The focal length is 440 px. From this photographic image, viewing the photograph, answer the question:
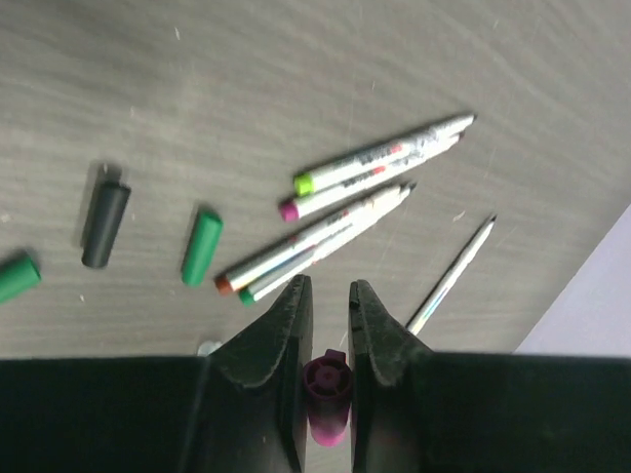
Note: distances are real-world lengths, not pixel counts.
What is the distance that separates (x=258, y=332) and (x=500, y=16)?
247 millimetres

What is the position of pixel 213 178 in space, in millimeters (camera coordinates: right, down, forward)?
(-49, -29, 219)

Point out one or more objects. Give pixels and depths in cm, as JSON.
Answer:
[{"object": "magenta pen cap", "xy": [327, 387], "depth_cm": 10.8}]

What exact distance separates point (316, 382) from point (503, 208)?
320 millimetres

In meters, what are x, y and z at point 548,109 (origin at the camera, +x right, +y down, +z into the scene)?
(0.178, -0.097, 0.329)

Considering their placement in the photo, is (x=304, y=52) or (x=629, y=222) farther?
(x=629, y=222)

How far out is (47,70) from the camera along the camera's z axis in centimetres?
16.1

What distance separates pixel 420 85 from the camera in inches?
9.92

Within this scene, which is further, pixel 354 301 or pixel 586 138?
pixel 586 138

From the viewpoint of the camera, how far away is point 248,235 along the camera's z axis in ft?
0.82

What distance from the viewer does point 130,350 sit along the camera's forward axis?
255mm

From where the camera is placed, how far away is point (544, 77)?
1.001 ft

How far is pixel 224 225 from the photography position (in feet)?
0.78

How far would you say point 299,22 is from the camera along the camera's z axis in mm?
196

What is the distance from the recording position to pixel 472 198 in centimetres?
34.6

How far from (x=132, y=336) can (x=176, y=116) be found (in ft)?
0.42

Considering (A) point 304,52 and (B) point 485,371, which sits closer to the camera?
(B) point 485,371

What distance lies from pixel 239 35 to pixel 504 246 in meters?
0.33
